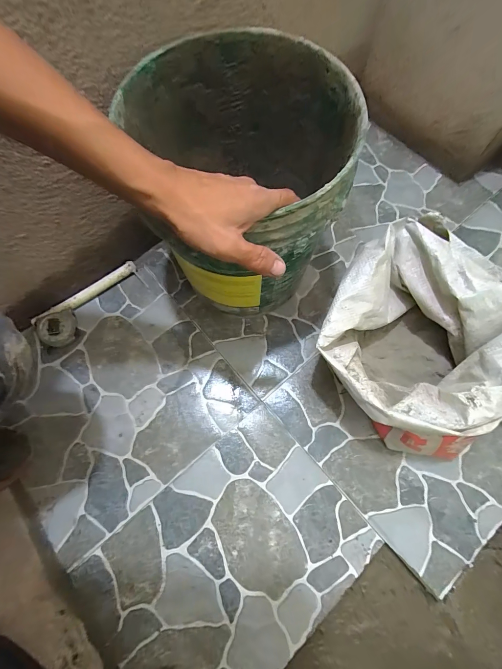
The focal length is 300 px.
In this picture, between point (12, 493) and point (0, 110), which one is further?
point (12, 493)

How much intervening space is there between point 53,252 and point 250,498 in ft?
1.786

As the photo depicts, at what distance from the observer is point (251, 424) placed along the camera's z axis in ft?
1.818

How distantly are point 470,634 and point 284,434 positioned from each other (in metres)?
0.388

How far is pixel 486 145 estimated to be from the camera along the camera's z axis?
24.63 inches

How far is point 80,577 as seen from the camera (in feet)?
1.529

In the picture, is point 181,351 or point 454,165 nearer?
point 181,351

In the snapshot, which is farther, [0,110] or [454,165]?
[454,165]

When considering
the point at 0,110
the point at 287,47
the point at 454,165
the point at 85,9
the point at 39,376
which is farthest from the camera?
the point at 454,165

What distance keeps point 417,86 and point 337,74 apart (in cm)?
46.0

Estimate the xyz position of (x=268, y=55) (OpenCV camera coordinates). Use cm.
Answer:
(2.5, -39.0, 42.4)

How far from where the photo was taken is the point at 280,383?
1.907ft

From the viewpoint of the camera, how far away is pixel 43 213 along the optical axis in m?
0.475

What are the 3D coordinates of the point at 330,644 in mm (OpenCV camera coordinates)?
(121, 468, 458)

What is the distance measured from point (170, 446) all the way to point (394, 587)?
42.4 centimetres

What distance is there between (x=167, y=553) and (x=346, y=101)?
2.284 feet

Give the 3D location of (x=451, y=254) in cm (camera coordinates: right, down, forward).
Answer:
(30.5, -12.2, 46.1)

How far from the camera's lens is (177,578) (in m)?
0.471

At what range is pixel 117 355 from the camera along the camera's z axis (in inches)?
23.39

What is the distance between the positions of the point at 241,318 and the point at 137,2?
18.26 inches

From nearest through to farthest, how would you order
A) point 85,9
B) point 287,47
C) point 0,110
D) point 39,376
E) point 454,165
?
point 0,110, point 85,9, point 287,47, point 39,376, point 454,165

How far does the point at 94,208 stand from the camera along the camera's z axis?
524 mm

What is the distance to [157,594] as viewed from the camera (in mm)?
462
